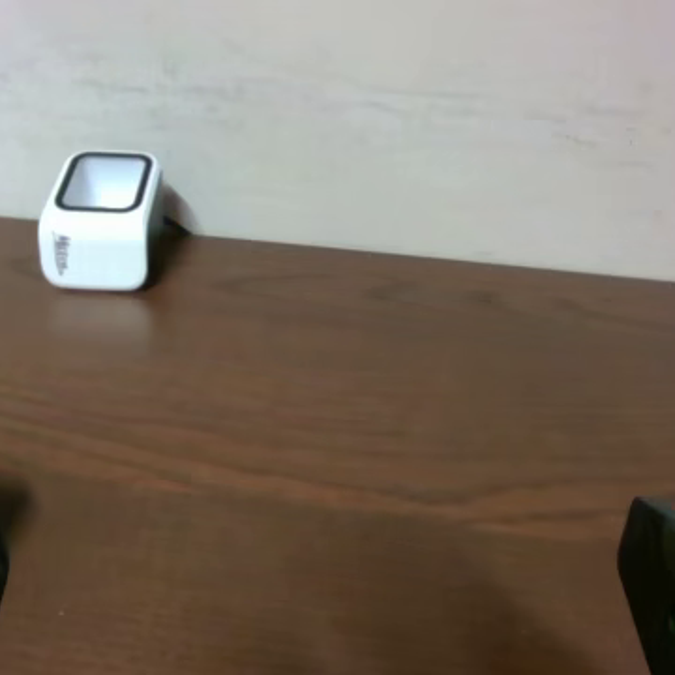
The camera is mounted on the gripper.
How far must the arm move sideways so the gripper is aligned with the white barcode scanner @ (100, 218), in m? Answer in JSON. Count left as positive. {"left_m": 0.166}
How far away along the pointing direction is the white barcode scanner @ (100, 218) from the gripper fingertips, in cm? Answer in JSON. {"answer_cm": 40.4}
